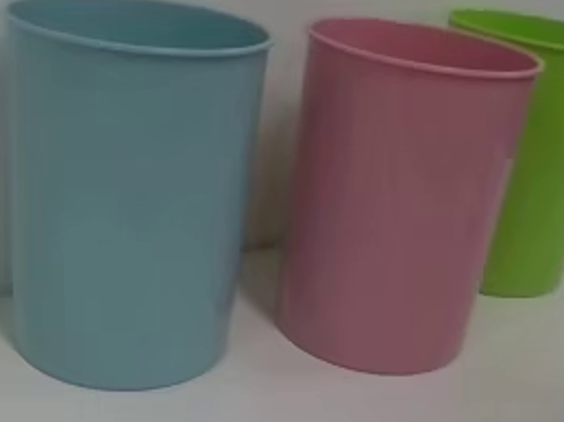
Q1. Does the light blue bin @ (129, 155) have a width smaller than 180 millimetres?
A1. Yes

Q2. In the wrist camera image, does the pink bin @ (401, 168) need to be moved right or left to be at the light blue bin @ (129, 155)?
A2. left

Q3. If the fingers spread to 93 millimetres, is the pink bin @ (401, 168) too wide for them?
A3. Yes

